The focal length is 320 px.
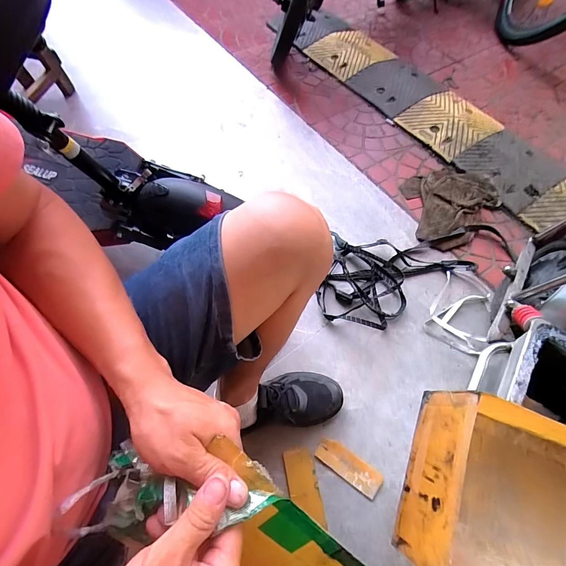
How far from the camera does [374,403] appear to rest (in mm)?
698

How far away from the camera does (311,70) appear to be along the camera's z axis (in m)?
1.219

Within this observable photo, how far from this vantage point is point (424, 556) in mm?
306

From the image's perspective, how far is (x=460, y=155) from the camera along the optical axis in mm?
1003

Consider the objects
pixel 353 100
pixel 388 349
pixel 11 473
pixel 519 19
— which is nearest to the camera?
pixel 11 473

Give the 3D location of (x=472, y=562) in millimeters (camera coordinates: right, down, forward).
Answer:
(214, 315, 362)

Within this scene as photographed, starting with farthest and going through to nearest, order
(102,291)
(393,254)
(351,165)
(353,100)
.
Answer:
(353,100) → (351,165) → (393,254) → (102,291)

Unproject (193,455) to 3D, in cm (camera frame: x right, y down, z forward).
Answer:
(-7.4, 14.3, 26.6)

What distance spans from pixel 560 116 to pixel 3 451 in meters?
1.721

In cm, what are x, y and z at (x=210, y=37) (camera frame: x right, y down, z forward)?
(-29.4, -99.9, 130.4)

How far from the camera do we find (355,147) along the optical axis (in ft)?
3.334

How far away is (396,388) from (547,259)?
403mm

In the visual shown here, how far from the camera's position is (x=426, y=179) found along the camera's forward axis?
947mm

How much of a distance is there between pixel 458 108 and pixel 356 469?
1188 millimetres

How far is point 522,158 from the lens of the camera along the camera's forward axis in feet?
3.307

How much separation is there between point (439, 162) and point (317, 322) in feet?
2.193

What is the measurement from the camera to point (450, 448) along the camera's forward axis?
32.8 centimetres

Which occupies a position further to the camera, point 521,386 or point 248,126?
point 248,126

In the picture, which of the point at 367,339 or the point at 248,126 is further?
the point at 248,126

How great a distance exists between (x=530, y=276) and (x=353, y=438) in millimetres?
488

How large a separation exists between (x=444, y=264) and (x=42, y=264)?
81.7 centimetres

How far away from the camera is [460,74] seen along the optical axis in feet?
4.275
